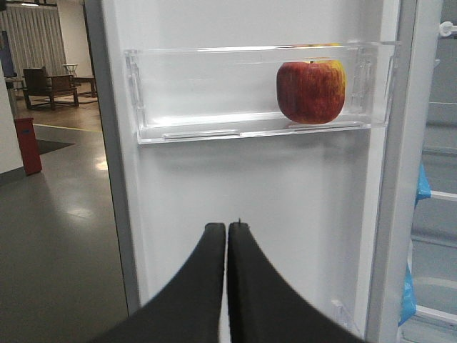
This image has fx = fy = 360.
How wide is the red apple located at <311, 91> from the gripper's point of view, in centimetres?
7.2 centimetres
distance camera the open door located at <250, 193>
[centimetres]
48.4 centimetres
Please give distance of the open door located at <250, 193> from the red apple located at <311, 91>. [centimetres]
17.2 centimetres
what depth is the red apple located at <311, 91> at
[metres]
0.369 metres
